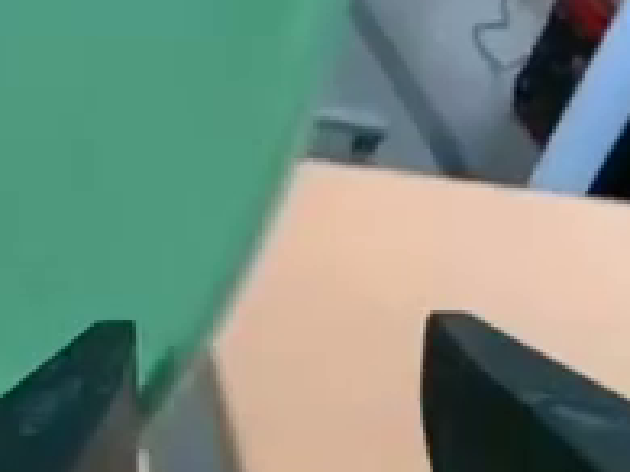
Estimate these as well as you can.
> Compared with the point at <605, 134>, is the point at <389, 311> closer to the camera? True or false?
true
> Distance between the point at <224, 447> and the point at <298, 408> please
0.054 m
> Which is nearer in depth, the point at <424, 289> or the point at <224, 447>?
the point at <224, 447>
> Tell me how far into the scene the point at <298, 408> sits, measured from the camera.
0.612 m
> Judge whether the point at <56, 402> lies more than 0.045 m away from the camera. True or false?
true
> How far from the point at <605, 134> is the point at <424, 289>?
1.066 m
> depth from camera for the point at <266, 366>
0.630 m
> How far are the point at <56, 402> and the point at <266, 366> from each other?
0.552 m
